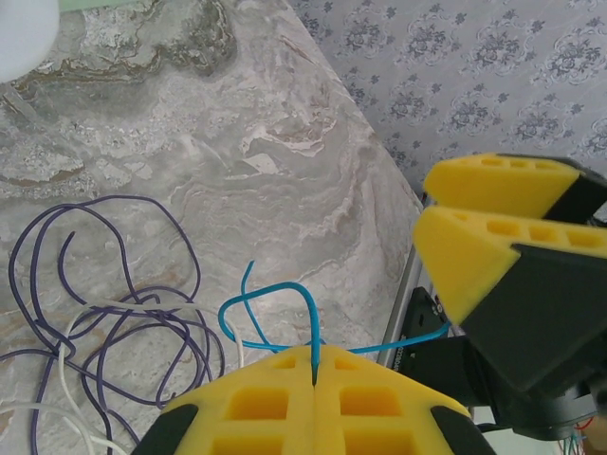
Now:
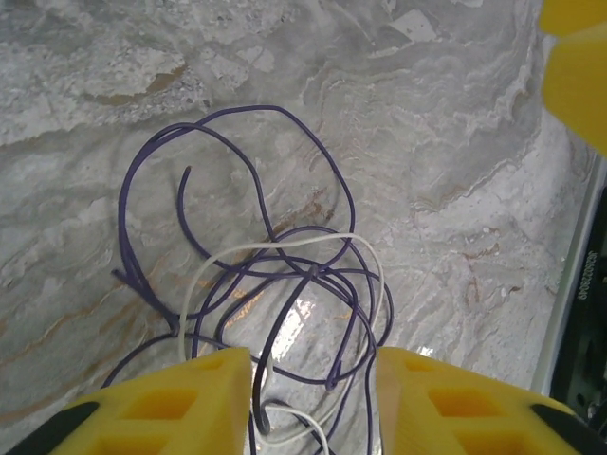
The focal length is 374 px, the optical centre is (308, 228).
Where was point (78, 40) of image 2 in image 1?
[4, 142]
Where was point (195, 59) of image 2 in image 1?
[92, 164]
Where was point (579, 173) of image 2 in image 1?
[393, 276]
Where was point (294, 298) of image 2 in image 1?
[143, 339]
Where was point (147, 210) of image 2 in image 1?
[31, 260]
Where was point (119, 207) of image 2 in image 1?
[10, 255]
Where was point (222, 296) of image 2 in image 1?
[83, 331]
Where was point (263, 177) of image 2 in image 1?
[130, 249]
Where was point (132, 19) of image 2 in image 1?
[49, 134]
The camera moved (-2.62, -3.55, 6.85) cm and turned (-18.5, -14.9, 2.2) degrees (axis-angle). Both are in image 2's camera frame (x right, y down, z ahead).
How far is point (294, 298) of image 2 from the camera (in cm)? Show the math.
Same point in image 1: (143, 339)
Lens distortion: small
Without the rotation = (143, 339) rotated by (18.5, 14.9, -2.2) degrees = (256, 215)
Parallax in y = 215 − 298 = -83 px
Pixels from centre = 215 − 228 = -13 px
Depth = (focal length × move down − pixels from centre × move ahead) / parallax = (374 × (-3.55) − (-13) × 6.85) / (-83) = (-1327.7 − (-89.05)) / (-83) = -1238.65 / (-83) = 14.9 cm
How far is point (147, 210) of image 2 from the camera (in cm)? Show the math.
Same point in image 1: (31, 260)
Lens distortion: small
Without the rotation = (31, 260) rotated by (18.5, 14.9, -2.2) degrees = (155, 149)
Parallax in y = 149 − 210 = -61 px
Pixels from centre = 149 − 228 = -79 px
Depth = (focal length × move down − pixels from centre × move ahead) / parallax = (374 × (-3.55) − (-79) × 6.85) / (-61) = (-1327.7 − (-541.15)) / (-61) = -786.55 / (-61) = 12.9 cm
